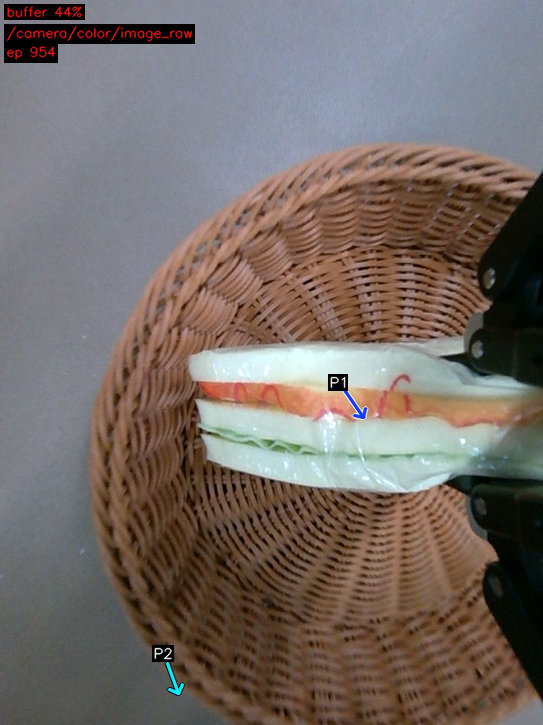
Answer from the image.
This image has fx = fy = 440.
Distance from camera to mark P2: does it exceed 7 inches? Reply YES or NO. YES.
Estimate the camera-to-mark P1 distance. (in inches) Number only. 5.2
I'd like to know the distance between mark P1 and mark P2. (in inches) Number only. 9.1
